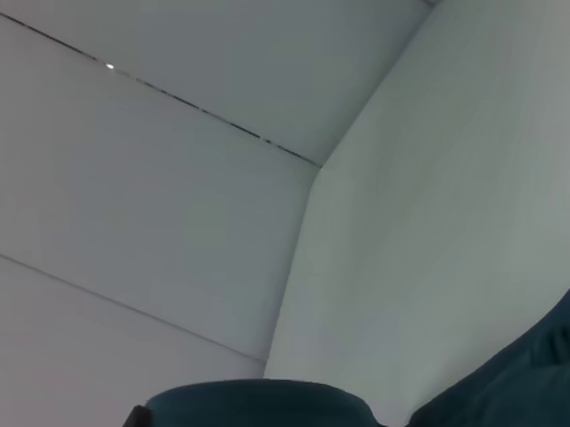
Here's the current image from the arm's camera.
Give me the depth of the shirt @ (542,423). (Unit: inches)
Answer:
14.2
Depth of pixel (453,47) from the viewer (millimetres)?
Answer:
939
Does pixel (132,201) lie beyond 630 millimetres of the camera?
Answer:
Yes.
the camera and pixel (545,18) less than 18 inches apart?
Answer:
No.
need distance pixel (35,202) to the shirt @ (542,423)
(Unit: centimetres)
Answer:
94.0
